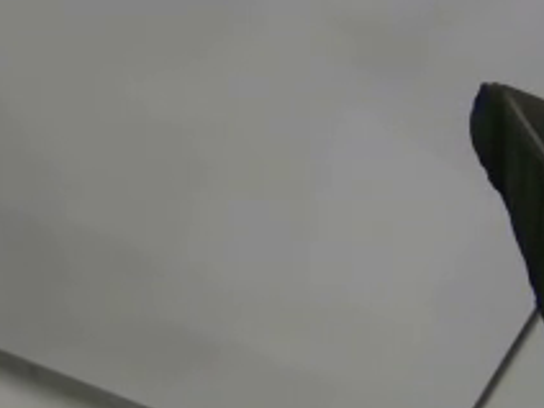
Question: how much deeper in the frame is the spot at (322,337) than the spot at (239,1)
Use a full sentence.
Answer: The offset in depth of the spot at (322,337) relative to the spot at (239,1) is 16.6 cm.

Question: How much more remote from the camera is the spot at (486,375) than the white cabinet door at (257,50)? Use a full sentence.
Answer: The offset in depth of the spot at (486,375) relative to the white cabinet door at (257,50) is 12.6 cm.

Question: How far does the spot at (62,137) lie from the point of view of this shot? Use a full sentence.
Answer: The spot at (62,137) appears at a camera distance of 45.5 cm.

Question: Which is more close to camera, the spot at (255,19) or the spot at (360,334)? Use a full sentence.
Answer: Weighing the spot at (255,19) against the spot at (360,334) for camera distance, the nearer is the spot at (255,19).

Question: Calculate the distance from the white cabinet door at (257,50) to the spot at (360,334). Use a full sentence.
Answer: A string stretched from the white cabinet door at (257,50) to the spot at (360,334) would measure 20.3 cm.

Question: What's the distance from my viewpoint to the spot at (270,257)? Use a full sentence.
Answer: Measured from the camera, the spot at (270,257) is 47.9 cm away.

